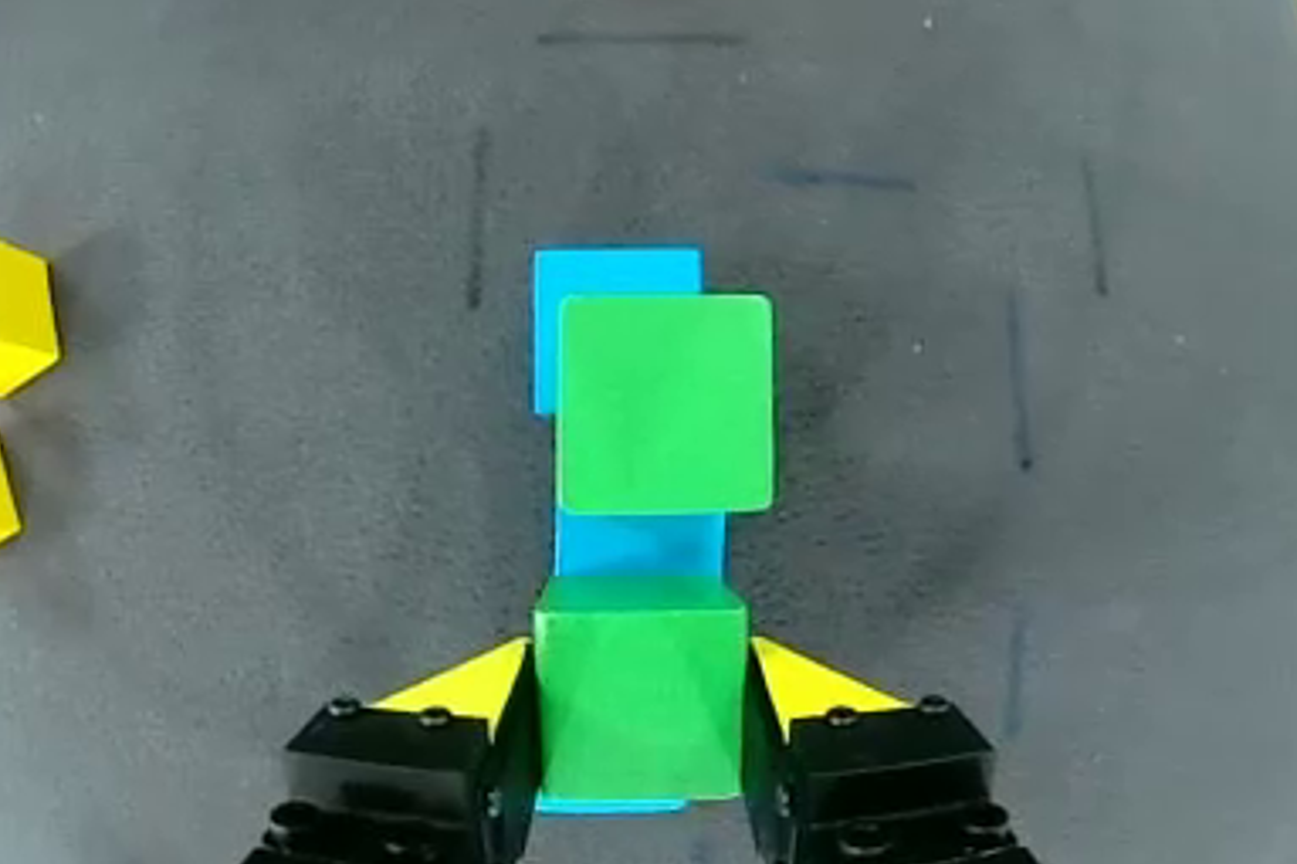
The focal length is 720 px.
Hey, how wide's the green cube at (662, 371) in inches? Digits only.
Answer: 1.1
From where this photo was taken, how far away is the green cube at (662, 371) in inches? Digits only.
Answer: 3.8
